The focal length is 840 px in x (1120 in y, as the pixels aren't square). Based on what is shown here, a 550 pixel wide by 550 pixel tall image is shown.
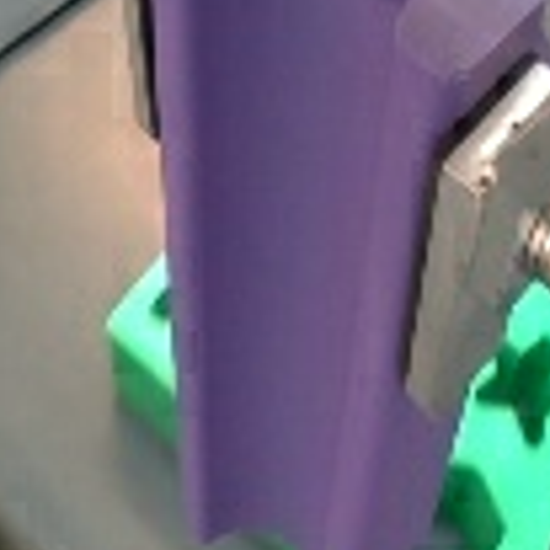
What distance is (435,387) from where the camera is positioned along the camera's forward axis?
0.124 meters

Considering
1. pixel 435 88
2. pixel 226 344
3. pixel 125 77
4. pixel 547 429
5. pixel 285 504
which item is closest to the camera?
pixel 435 88

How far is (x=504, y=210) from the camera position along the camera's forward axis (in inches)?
4.06

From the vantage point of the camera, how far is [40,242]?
522mm

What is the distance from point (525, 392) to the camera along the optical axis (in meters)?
0.439

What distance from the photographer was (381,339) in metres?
0.128

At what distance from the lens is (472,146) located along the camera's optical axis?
0.104 meters

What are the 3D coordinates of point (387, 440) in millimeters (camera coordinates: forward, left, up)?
(141, -19, -21)

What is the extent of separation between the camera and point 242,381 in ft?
0.602

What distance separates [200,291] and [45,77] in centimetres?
45.9

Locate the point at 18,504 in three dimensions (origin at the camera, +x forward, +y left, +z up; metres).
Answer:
(0.436, 0.137, -0.092)

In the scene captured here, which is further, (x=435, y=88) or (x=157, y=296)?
(x=157, y=296)

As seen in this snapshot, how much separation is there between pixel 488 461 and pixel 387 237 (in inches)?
12.32

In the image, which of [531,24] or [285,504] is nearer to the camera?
[531,24]

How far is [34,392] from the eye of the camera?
0.470 m

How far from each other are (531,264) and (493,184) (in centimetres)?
1.2

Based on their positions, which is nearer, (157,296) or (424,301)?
(424,301)

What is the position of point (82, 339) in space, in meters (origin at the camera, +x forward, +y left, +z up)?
(0.490, 0.113, -0.029)

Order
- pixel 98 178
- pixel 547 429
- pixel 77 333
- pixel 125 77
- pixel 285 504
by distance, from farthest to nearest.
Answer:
pixel 125 77
pixel 98 178
pixel 77 333
pixel 547 429
pixel 285 504

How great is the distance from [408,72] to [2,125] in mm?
506

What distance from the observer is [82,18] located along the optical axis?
62.3 cm

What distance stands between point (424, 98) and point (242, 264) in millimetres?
66

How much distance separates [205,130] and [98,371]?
35.0 cm
